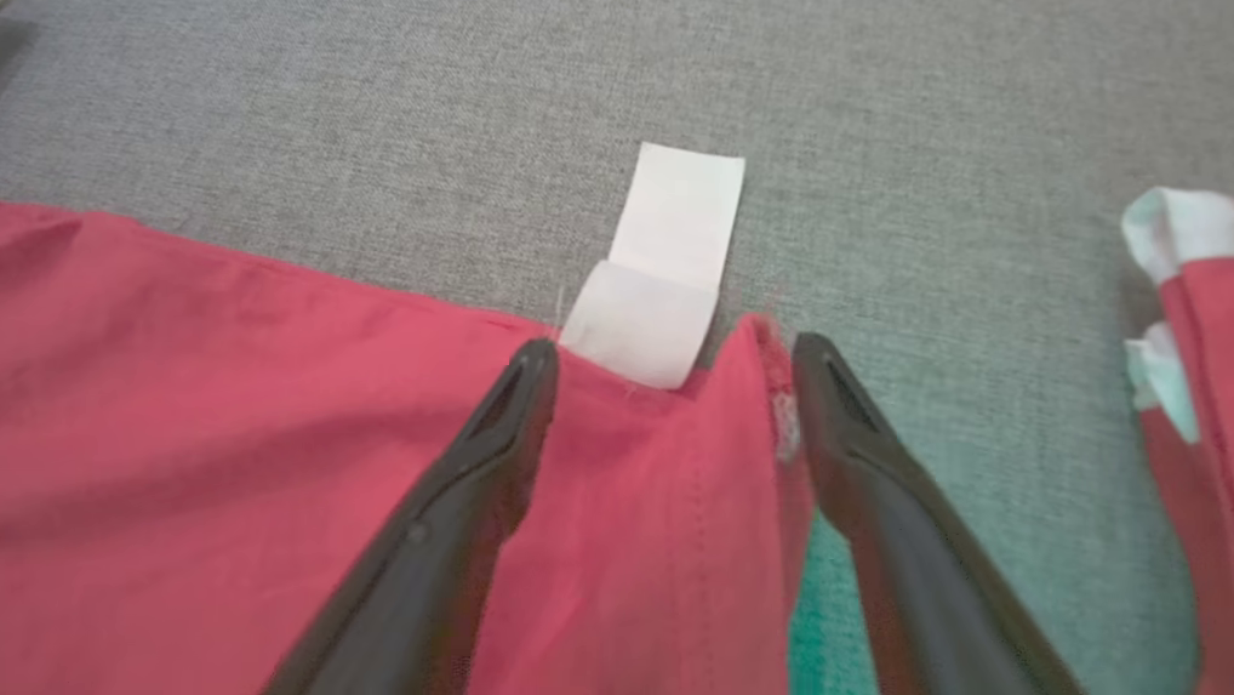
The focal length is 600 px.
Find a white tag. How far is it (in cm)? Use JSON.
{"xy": [640, 317], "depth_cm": 12.2}
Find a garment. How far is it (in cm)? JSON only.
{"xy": [176, 405], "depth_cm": 11.9}
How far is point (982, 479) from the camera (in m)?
0.117
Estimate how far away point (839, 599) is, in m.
0.112
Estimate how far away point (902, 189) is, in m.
0.138
